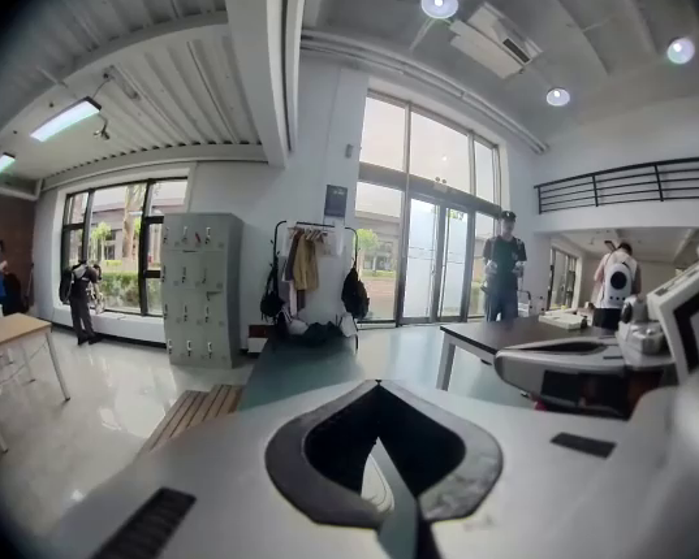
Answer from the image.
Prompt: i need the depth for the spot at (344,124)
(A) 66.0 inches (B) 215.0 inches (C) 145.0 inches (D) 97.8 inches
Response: D

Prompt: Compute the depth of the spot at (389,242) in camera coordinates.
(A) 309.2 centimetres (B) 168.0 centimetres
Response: A

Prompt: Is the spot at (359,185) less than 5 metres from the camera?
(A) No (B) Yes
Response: B

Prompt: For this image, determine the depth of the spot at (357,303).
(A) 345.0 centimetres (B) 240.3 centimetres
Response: B

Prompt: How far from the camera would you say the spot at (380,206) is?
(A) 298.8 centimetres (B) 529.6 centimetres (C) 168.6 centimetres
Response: A

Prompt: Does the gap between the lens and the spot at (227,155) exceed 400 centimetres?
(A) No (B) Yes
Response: A

